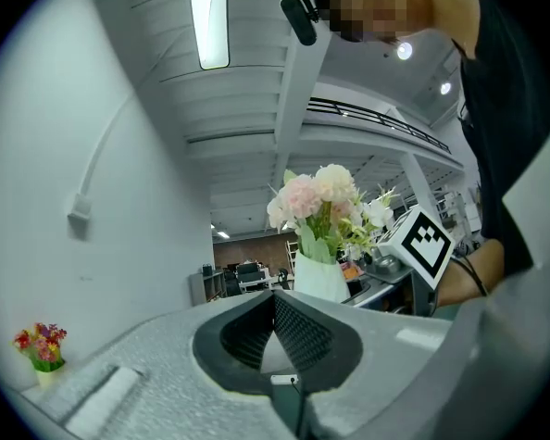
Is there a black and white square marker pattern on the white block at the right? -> Yes, the white block has a black and white square marker pattern on it.
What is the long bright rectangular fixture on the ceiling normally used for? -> It is normally used to light up the room.
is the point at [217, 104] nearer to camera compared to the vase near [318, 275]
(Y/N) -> N
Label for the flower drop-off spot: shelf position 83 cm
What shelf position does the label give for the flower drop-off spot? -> 83 cm
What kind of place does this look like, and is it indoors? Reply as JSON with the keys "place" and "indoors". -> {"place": "open office or workshop", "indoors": true}
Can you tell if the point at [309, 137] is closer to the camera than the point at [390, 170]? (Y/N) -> Y
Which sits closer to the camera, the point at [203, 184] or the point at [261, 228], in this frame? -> The point at [203, 184] is closer.
